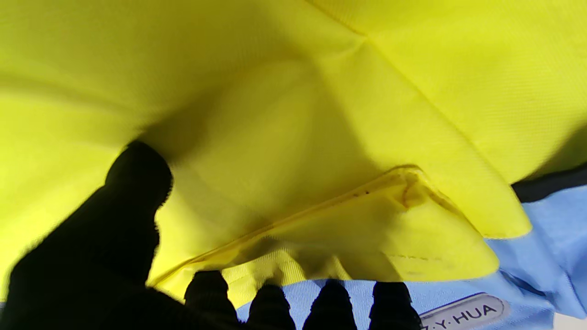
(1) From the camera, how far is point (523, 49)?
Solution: ~0.087 metres
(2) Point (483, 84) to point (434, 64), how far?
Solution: ~0.021 metres
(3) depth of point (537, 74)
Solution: ~0.090 metres
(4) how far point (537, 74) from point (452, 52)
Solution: ~0.033 metres
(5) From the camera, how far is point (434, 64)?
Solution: ~0.091 metres
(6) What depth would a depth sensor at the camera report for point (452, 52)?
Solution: ~0.090 metres
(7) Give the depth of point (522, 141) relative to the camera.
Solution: ~0.100 metres
